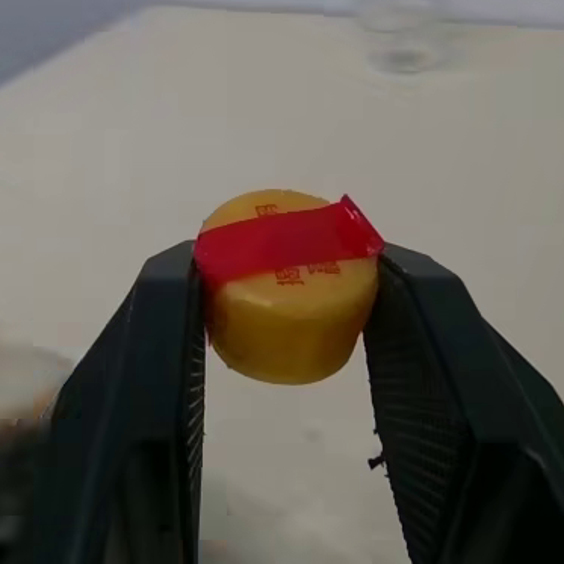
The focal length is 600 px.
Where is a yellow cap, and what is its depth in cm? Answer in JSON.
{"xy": [289, 306], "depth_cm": 7.9}
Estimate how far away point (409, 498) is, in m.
0.074
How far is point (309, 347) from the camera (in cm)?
8.1
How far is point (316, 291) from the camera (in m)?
0.081
